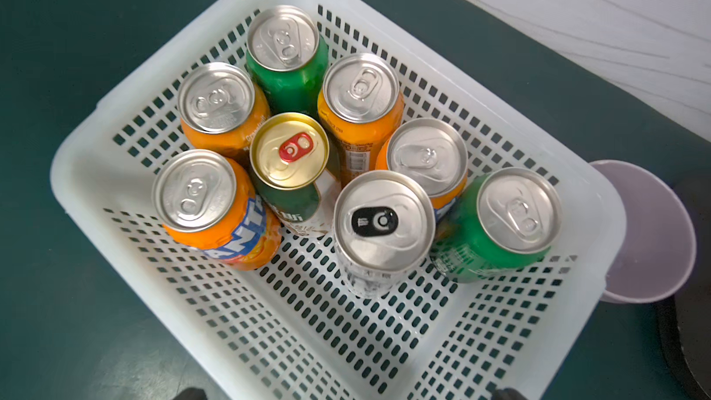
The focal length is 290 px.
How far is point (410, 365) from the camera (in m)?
0.274
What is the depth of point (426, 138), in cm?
20.2
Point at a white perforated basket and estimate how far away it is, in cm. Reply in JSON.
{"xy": [364, 383], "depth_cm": 27.1}
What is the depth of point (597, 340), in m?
0.287
